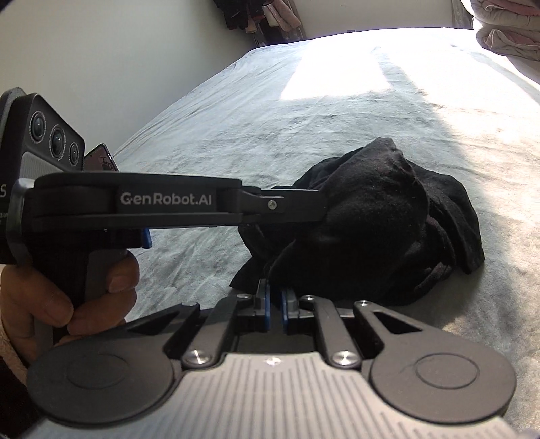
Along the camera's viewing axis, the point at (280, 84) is 67cm out.
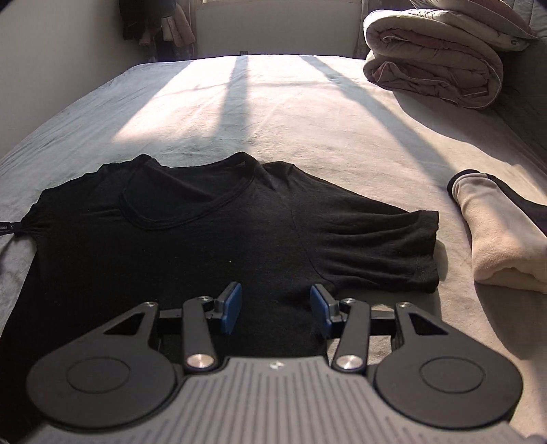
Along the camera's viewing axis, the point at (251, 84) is 67cm out.
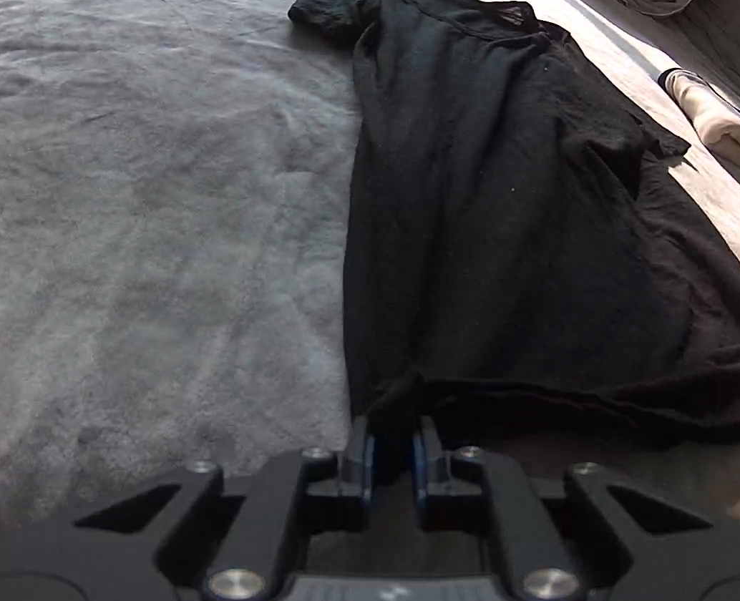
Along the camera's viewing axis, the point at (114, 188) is 21cm out.
